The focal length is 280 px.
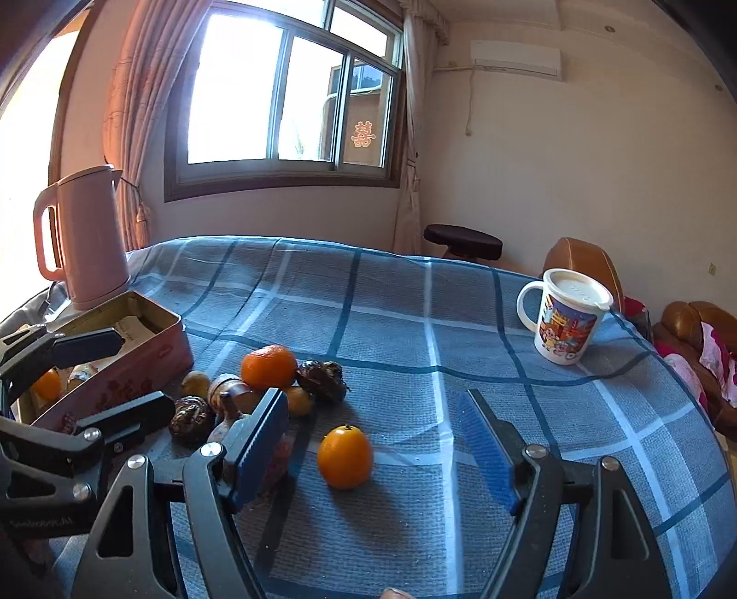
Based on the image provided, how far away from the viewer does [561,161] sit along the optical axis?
1589 millimetres

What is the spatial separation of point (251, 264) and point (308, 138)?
4.879 ft

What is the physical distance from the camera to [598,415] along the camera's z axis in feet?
0.688

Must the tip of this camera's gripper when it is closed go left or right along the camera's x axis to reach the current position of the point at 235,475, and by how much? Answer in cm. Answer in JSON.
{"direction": "left", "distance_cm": 4.0}

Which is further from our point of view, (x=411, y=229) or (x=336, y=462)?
(x=411, y=229)

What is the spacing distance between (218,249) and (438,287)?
13.84 inches

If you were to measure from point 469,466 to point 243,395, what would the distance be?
16.7 centimetres

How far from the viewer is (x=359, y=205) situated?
1924mm

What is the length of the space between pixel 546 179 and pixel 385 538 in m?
2.436

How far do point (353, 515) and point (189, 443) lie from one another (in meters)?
0.124

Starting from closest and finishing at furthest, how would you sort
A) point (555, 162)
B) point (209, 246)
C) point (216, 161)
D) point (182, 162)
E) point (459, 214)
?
point (209, 246), point (182, 162), point (216, 161), point (555, 162), point (459, 214)

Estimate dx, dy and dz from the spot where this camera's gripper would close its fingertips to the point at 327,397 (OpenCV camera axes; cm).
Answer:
(-3.4, 2.3, 7.5)

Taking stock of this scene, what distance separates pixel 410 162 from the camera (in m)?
2.107

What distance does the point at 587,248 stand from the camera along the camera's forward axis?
104.2 cm

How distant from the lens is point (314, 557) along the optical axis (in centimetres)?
11.1

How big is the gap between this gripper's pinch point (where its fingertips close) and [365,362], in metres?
0.145

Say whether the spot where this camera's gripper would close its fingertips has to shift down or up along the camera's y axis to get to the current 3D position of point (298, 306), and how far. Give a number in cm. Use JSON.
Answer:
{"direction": "up", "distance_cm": 5.1}

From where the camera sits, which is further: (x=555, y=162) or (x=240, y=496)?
(x=555, y=162)

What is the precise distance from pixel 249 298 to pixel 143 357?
18.3cm

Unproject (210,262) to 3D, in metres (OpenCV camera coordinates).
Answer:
(-0.256, -0.087, 0.392)

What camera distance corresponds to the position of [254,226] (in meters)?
1.311

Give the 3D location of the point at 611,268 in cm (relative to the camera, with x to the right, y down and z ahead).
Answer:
(108.0, -22.2, 92.1)

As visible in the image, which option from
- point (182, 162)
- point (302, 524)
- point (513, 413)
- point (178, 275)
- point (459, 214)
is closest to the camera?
point (302, 524)

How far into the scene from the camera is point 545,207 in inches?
71.70

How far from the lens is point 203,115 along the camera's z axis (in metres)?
0.878

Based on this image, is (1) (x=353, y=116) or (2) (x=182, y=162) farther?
(1) (x=353, y=116)

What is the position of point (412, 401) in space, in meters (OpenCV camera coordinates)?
(0.035, 0.071, 0.233)
